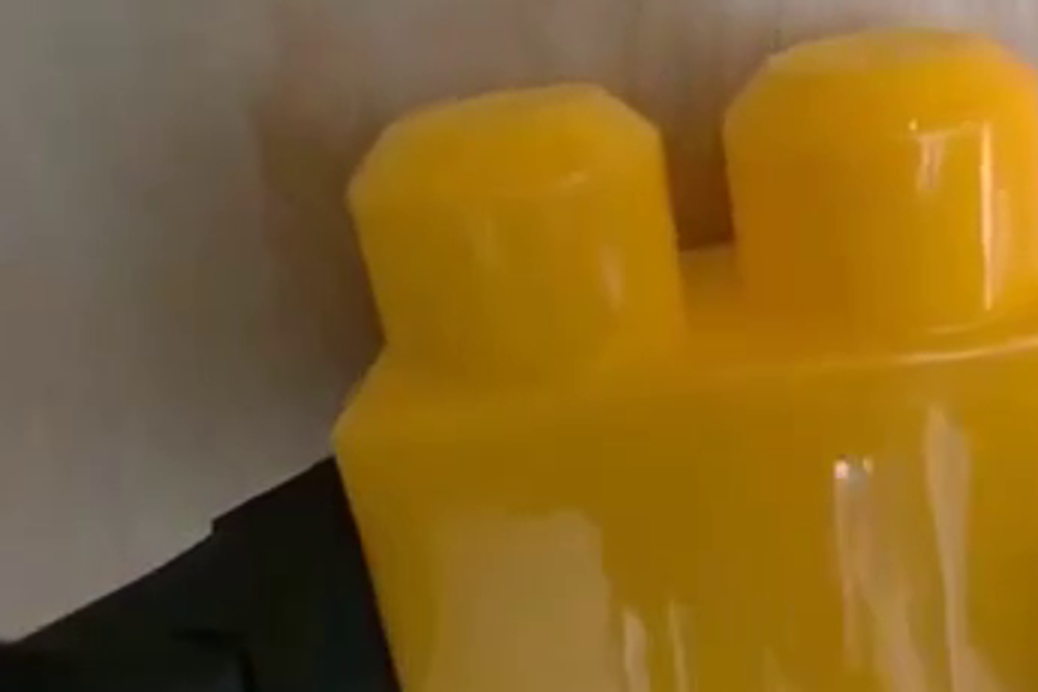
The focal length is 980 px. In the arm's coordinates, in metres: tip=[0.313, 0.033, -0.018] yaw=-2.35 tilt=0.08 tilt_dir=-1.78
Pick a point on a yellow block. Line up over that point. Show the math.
Yellow block: at (738, 425)
Going straight down, the gripper lands at: (746, 444)
Gap right in the image ≈ -0.006 m
Gap up in the image ≈ 0.018 m
Image right, in the arm's axes = (cos(yaw), sin(yaw)) = (cos(-2.35), sin(-2.35)) = (-0.703, -0.711)
Image up, in the arm's axes = (-sin(yaw), cos(yaw)) = (0.711, -0.703)
Move = gap right × image right + gap up × image up = -0.006 × (-0.703, -0.711) + 0.018 × (0.711, -0.703) = (0.017, -0.008) m
New position = tip + move = (0.313, 0.033) + (0.017, -0.008) = (0.330, 0.025) m
Distance to move = √(0.017² + (-0.008)²) = 0.019 m
Lined up already (within 0.02 m)? 0.019 < 0.02, so yes
